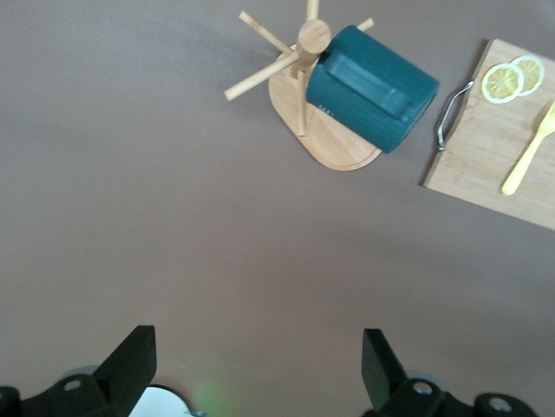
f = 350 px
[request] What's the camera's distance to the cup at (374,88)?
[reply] 10.8 in
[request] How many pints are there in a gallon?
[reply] 8 pints
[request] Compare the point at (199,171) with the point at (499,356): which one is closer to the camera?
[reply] the point at (199,171)
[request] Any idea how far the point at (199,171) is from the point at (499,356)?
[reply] 27.3 in
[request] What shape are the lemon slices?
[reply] Round
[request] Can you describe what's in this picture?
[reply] A teal mug on a wooden mug rack sits near a wooden board with lemon slices and a light-coloured utensil, all on a plain grey-brown surface with black gripper parts at the bottom edge.
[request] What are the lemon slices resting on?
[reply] They are on a wooden board with a metal handle.
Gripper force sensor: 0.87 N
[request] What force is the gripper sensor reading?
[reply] The gripper force sensor reads 0.87 N.
